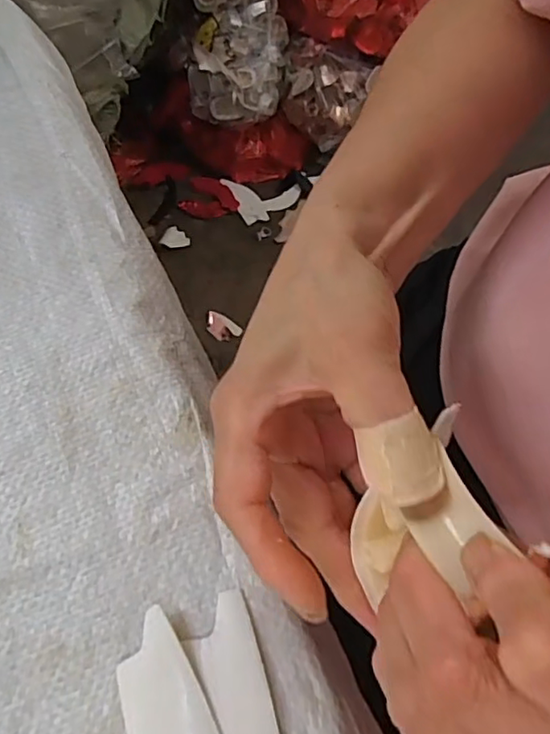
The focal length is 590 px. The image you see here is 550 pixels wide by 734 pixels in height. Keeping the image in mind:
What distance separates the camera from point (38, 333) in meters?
0.265

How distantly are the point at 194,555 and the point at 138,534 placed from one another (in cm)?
2.4

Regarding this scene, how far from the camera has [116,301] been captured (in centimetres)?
27.1

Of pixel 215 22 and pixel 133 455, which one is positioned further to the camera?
pixel 215 22

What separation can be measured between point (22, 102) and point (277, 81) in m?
0.797

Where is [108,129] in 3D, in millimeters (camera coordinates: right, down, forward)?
(-274, -391, 904)

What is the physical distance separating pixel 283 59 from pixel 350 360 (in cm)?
96.0

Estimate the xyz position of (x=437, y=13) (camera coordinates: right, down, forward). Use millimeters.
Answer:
(76, -165, 261)

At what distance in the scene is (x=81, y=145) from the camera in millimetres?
300

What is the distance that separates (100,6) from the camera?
2.667 ft

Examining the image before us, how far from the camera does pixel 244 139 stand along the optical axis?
3.453 ft

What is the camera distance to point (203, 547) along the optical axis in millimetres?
244

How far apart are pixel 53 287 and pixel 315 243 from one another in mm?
136

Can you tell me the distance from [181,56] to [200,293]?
0.439 m

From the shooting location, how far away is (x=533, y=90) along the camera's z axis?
264mm

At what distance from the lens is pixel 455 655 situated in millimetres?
153

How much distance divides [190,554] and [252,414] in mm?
79

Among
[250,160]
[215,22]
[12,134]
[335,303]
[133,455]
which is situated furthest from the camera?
[250,160]

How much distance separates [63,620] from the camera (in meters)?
0.233

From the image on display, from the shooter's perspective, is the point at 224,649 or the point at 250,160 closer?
the point at 224,649

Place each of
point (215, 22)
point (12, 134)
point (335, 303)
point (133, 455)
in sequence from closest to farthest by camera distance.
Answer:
point (335, 303) < point (133, 455) < point (12, 134) < point (215, 22)

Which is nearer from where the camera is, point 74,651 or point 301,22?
point 74,651

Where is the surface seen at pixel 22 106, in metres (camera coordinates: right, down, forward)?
(-0.143, -0.147, 0.304)
